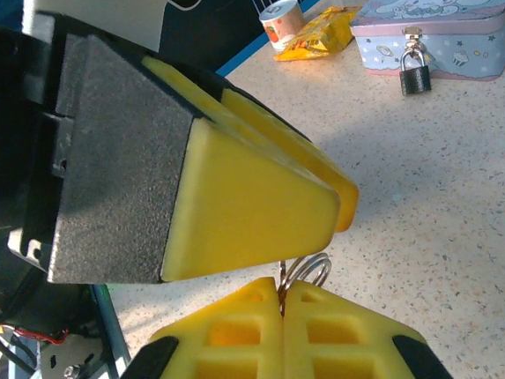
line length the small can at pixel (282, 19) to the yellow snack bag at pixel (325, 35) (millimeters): 118
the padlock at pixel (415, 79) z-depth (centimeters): 40
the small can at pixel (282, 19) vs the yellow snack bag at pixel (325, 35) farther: small can
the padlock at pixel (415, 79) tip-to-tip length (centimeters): 5
